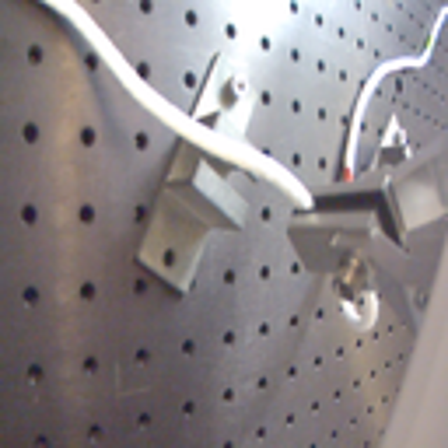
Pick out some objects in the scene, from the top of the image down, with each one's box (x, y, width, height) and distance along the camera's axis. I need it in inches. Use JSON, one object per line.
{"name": "white cable", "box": [38, 0, 277, 210], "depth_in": 5.1}
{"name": "white cable", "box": [343, 7, 105, 175], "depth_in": 10.9}
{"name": "metal bracket", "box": [136, 56, 120, 238], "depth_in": 6.0}
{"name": "metal screw", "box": [231, 74, 17, 28], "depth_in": 7.1}
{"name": "metal bracket", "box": [374, 116, 39, 52], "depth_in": 10.0}

